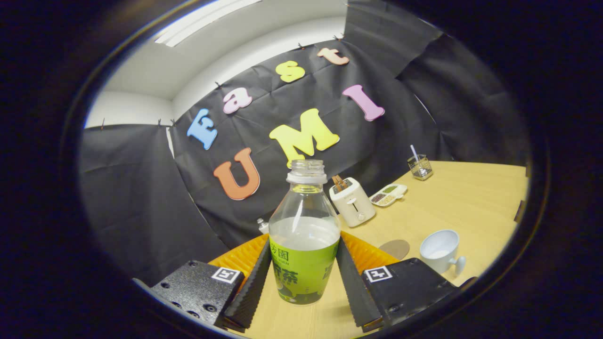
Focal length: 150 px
> Is distance camera to the small white divided dish at (388, 195) smaller than 2000 millimeters? Return a boolean.
true
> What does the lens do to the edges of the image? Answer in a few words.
Dark, rounded fisheye border
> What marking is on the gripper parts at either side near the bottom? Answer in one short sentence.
Each side has a square black-and-white marker tag.
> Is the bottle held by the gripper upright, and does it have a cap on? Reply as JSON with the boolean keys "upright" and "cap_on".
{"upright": true, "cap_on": false}
